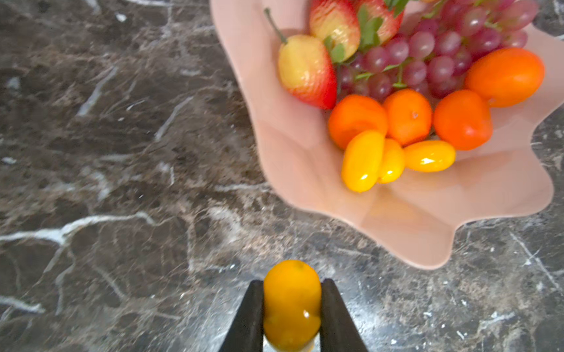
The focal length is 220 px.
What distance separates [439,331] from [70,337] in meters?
0.295

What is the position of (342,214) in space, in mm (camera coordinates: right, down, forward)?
(38, 22, 135)

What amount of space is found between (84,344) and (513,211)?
305 mm

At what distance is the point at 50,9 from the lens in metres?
0.162

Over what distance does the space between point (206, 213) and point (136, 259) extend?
0.186 ft

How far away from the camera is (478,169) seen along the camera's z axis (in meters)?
0.165

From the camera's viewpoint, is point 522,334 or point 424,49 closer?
point 424,49

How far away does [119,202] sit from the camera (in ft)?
0.544

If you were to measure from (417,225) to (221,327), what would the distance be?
0.525ft

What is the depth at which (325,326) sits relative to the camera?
2.85 inches

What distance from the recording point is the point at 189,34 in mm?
175

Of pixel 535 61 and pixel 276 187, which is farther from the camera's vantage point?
pixel 535 61

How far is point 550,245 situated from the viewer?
221 mm

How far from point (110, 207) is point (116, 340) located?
0.288ft

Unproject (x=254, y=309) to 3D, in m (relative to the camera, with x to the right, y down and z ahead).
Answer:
(-0.009, 0.043, 0.077)

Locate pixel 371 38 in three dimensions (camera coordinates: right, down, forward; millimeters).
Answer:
(69, -99, 162)

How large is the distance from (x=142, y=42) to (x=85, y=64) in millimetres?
42

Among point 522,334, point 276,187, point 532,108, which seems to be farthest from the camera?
point 522,334

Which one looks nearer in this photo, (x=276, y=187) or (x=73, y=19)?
(x=276, y=187)

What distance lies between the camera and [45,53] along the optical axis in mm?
161

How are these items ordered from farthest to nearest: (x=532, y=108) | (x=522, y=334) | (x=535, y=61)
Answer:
(x=522, y=334) → (x=532, y=108) → (x=535, y=61)

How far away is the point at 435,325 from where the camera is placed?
0.200m

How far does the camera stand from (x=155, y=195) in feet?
0.556
